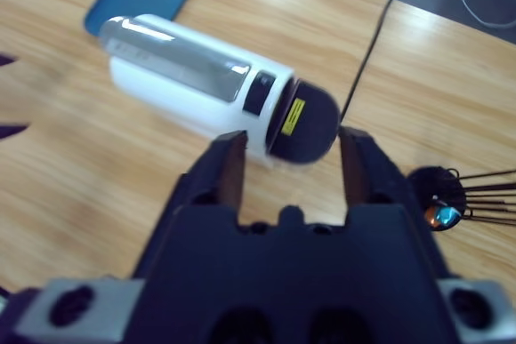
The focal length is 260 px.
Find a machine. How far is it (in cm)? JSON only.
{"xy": [200, 92], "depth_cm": 27.7}
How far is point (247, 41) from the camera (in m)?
0.526
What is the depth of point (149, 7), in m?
0.538
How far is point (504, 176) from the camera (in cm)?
47.6
